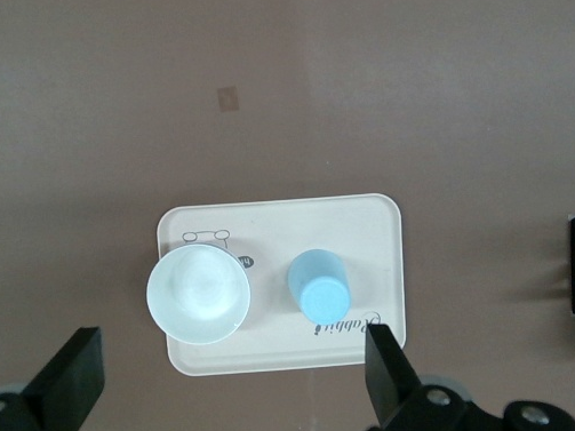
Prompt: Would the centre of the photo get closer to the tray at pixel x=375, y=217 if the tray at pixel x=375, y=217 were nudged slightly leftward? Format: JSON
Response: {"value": "yes"}

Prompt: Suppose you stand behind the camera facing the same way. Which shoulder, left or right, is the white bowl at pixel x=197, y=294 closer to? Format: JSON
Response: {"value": "left"}

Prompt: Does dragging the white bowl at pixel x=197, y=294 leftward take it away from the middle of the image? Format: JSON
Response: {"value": "yes"}

